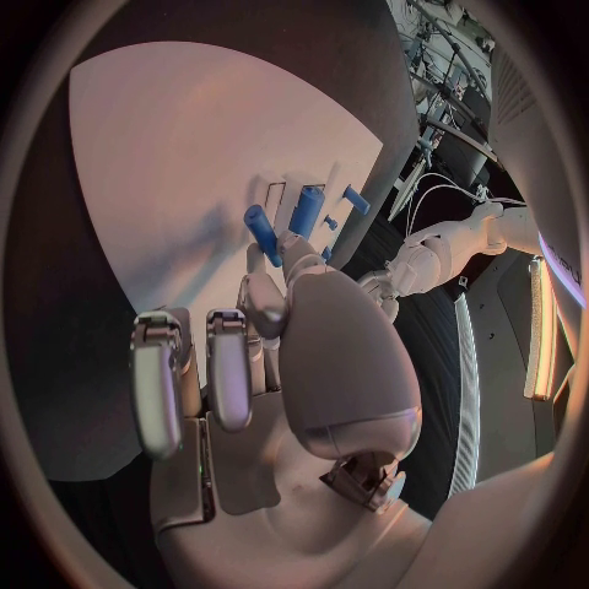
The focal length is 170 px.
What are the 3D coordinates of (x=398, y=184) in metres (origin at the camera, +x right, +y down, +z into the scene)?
(0.909, -0.735, 1.098)

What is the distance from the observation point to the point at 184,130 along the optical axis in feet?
0.198

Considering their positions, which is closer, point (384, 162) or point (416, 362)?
point (384, 162)

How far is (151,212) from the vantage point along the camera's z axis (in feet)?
0.236

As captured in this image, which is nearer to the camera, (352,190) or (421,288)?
(352,190)

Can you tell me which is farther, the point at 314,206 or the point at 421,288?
the point at 421,288

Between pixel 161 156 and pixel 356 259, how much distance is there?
1396 millimetres

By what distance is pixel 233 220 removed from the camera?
126 mm

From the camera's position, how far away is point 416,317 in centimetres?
131.0

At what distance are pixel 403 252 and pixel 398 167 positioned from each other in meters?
0.315

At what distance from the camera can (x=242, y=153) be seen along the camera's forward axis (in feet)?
0.313

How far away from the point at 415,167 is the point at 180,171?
1.704 metres

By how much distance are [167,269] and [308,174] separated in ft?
0.496

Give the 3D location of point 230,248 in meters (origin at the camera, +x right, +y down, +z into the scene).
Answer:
(-0.055, -0.033, 0.144)

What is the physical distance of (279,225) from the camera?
15.7cm

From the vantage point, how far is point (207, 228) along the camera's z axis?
0.368ft

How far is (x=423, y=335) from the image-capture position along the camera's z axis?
124.2 centimetres
